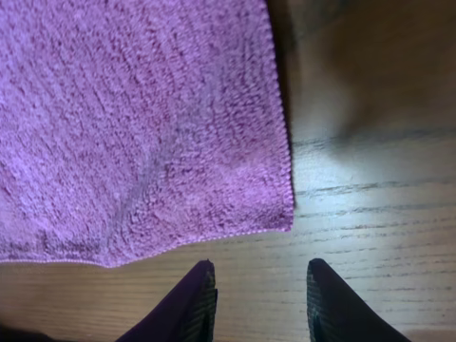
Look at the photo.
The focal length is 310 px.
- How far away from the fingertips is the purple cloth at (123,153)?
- Estimated at 89 mm.
